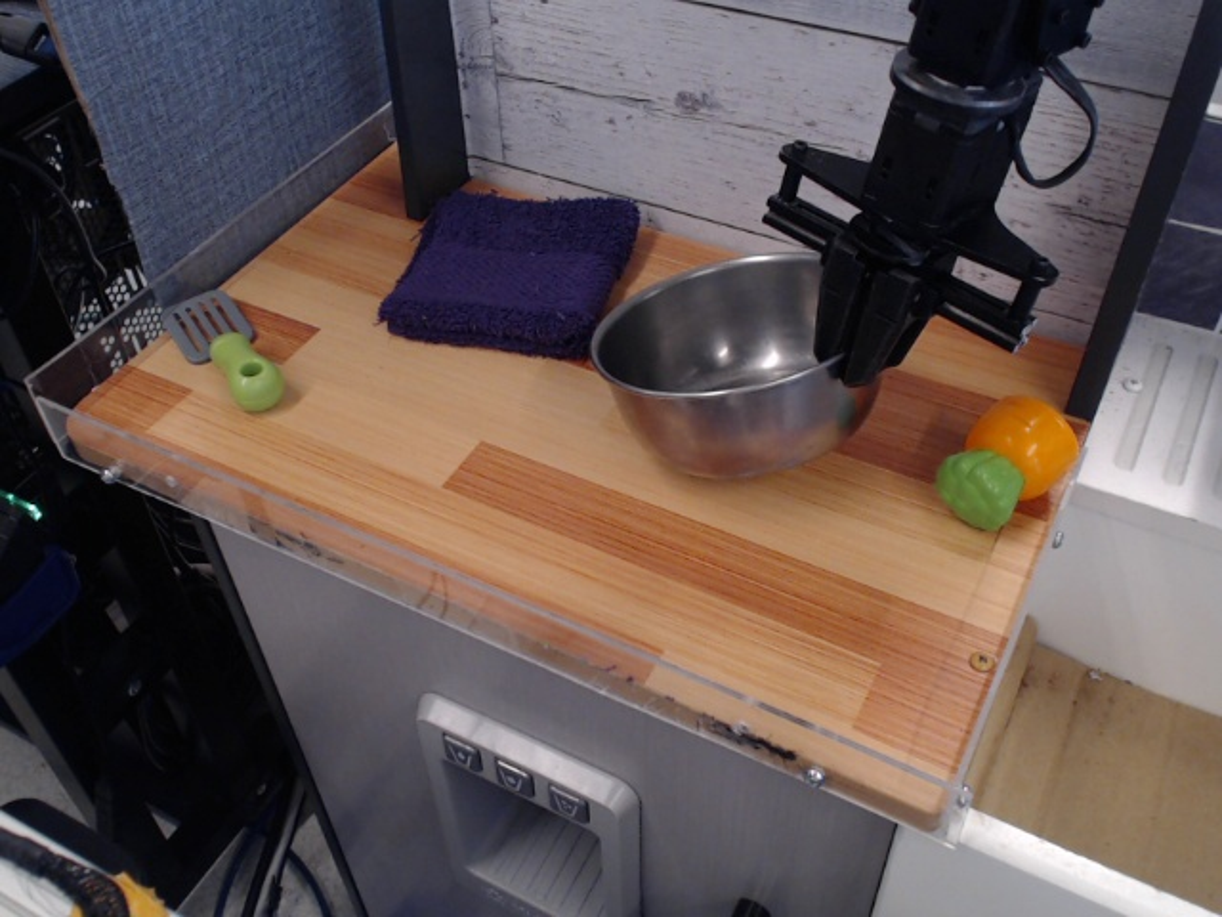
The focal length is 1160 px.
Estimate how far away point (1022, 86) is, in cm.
34.7
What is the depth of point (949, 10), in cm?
33.2
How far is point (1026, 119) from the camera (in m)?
0.37
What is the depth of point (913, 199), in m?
0.36
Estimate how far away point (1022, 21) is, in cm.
32.8
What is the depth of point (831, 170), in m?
0.39
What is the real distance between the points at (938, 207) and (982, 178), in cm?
2.3
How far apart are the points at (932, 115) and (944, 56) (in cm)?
1.7
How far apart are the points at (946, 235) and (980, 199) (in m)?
0.03
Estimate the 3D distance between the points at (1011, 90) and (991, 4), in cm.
2.9
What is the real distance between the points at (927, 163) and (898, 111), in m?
0.02
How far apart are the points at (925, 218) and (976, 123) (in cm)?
3.4
